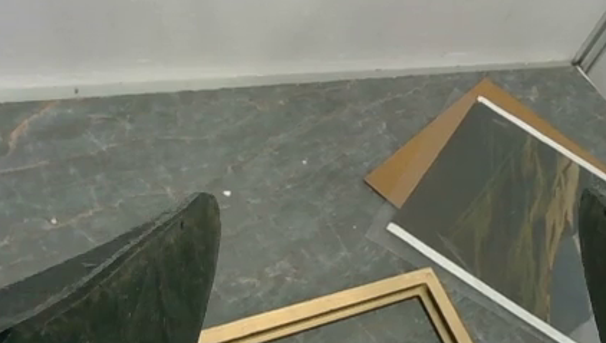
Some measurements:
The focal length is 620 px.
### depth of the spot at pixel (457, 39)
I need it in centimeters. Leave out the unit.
86.4

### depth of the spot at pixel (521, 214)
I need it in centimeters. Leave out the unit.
72.5

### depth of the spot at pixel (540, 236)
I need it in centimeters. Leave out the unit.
70.9

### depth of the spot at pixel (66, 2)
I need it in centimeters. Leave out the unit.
63.8

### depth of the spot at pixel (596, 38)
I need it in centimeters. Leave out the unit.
95.8

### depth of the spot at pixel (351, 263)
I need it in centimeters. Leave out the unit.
63.6

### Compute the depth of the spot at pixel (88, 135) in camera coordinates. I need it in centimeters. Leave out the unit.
66.6

